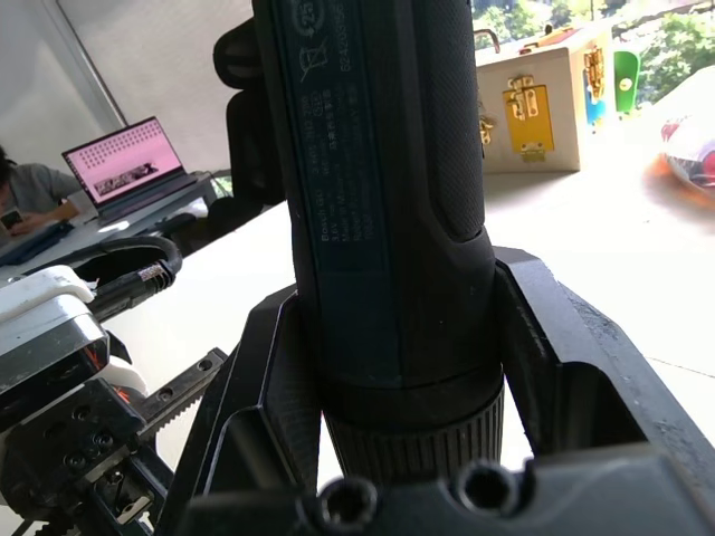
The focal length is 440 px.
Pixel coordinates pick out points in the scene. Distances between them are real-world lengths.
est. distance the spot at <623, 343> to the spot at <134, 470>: 0.176 m
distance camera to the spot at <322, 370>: 0.081 m
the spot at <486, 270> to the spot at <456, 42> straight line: 0.036 m
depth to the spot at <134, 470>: 0.167 m
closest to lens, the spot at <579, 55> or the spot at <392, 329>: The spot at <392, 329>
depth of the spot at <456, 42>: 0.063 m
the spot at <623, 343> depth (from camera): 0.062 m
